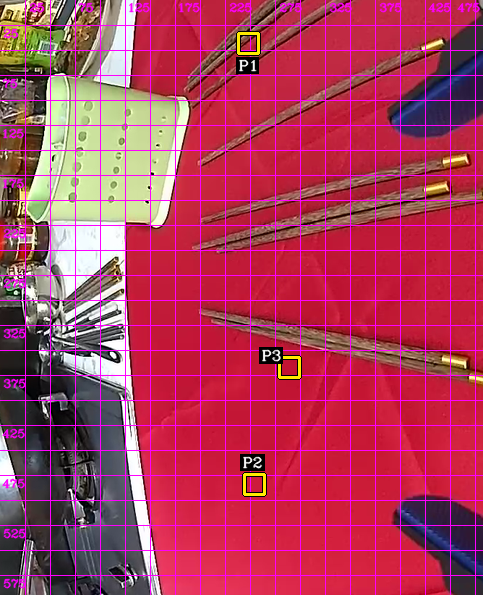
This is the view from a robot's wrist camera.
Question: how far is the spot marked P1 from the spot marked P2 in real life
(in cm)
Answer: 39.6 centimeters

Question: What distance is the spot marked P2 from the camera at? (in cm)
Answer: 37.1 centimeters

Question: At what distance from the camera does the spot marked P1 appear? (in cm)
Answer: 36.0 centimeters

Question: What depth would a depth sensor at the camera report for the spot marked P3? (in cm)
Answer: 33.5 centimeters

